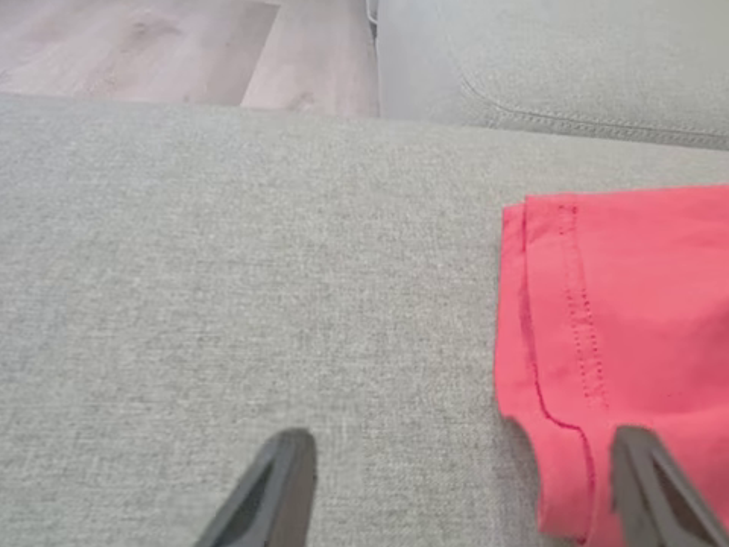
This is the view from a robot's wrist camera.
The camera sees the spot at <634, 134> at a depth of 23.2 in.
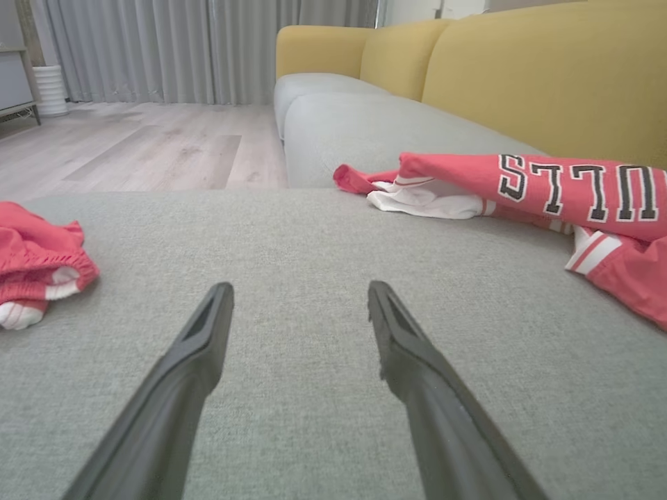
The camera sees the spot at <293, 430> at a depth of 6.1 in.
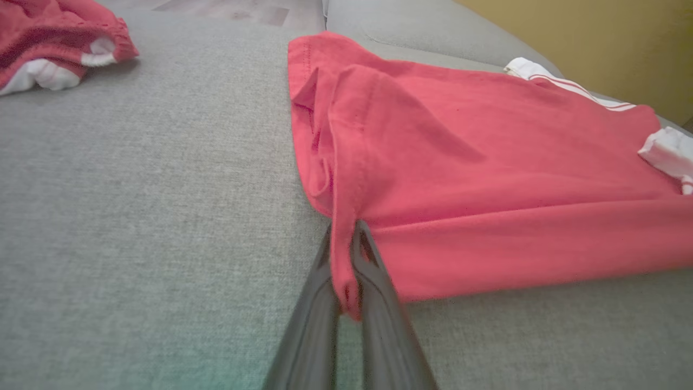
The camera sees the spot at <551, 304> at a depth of 5.0 in.
